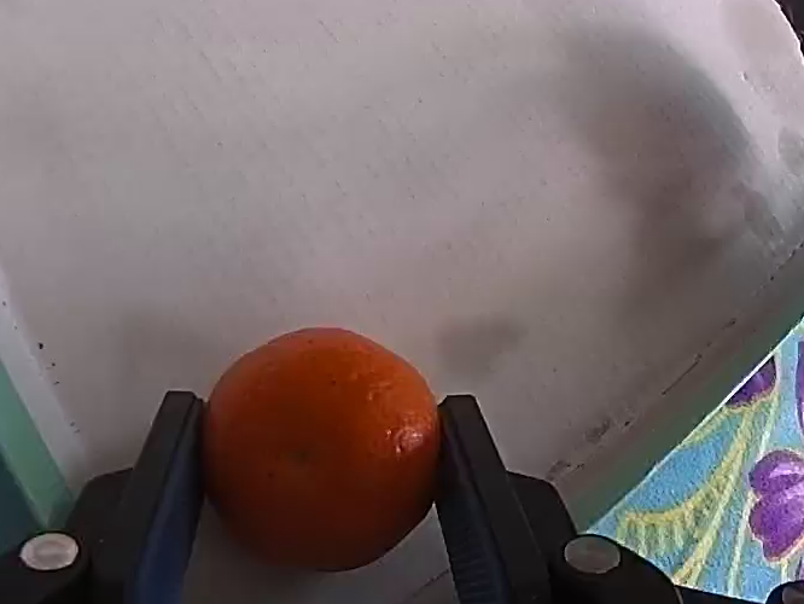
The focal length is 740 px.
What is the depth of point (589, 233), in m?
0.159
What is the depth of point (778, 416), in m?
0.147
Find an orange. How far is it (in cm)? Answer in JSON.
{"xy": [320, 428], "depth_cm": 10.1}
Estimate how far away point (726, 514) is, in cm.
13.5
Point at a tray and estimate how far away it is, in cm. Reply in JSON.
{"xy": [373, 9], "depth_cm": 17.7}
